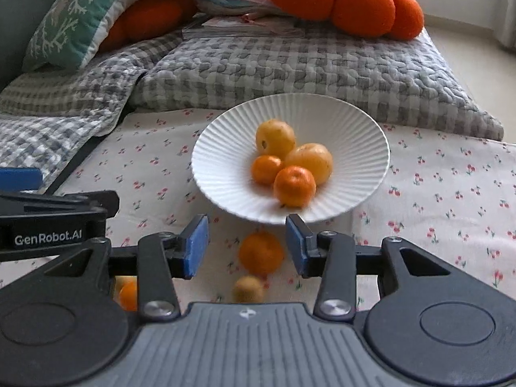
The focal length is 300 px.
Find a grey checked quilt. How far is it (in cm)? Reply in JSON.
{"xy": [289, 76], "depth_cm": 42.2}
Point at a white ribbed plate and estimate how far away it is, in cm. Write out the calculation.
Pixel: (354, 136)
Opposite edges: (191, 167), (389, 150)
Size in the image = √((389 − 191)² + (167 − 150)²) = 199 px
Actual size ≈ 20.9 cm
Depth = focal length × actual size ÷ size in the image = 300 × 20.9 ÷ 199 = 31.5 cm
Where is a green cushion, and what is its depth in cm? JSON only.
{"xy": [76, 15], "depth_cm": 48.3}
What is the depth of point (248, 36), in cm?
52.5
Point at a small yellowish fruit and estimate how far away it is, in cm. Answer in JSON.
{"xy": [248, 288], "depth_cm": 22.0}
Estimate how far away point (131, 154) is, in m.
0.411
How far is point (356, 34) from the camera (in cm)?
46.3
